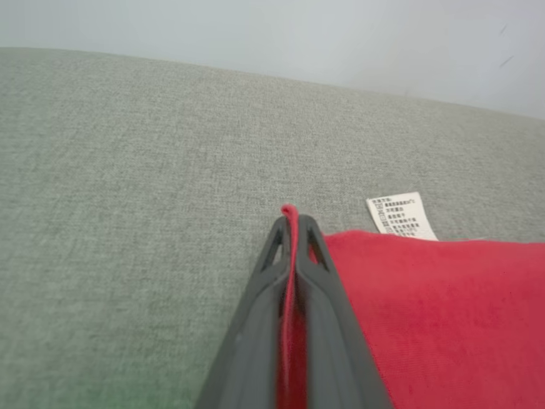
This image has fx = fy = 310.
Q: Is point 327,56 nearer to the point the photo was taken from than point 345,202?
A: nope
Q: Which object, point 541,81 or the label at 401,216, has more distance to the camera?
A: point 541,81
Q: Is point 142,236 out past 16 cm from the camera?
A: nope
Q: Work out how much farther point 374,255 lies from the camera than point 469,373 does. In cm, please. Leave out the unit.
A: 2.5
